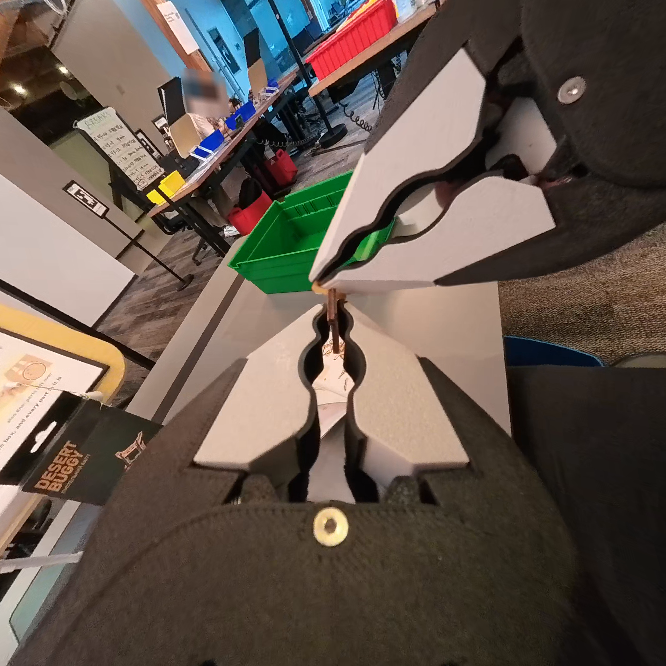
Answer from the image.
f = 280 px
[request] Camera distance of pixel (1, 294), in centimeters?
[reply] About 308.3 centimeters
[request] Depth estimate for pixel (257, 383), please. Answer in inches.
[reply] About 3.3 inches
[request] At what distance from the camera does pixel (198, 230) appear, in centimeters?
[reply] About 173.2 centimeters
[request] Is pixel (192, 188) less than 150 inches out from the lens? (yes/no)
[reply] Yes
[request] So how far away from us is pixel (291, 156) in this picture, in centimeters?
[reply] About 404.4 centimeters
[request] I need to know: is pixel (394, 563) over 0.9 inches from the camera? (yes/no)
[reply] Yes
